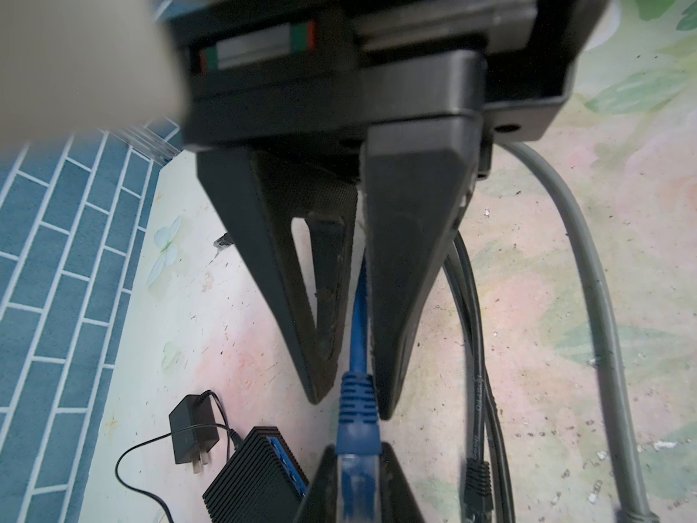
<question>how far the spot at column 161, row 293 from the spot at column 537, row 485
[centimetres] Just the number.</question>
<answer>49.7</answer>
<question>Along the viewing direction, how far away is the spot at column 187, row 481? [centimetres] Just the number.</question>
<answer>28.8</answer>
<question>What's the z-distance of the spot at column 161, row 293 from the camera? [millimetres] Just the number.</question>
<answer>451</answer>
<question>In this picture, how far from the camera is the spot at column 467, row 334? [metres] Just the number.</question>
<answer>0.191</answer>
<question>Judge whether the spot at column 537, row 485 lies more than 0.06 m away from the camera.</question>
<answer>yes</answer>
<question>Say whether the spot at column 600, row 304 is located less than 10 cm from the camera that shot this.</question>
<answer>no</answer>
